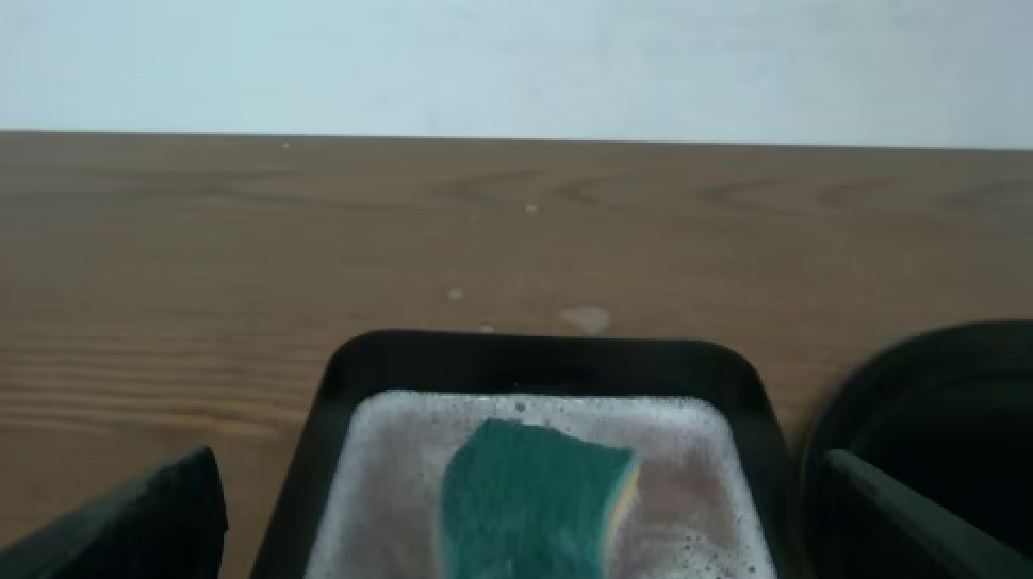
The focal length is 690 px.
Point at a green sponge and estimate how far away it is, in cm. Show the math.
Location: (537, 488)
Edge pixels: (441, 522), (613, 524)
Size in pixels = sqrt((613 - 441)^2 + (524 - 522)^2) = 172 px
Real size ≈ 6.3 cm
Distance from the camera = focal length * real size / size in pixels = 690 * 6.3 / 172 = 25.3 cm
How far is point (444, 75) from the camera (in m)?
0.580
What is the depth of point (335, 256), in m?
0.447
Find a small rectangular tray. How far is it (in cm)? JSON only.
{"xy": [456, 362], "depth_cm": 32.4}
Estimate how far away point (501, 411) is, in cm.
32.1
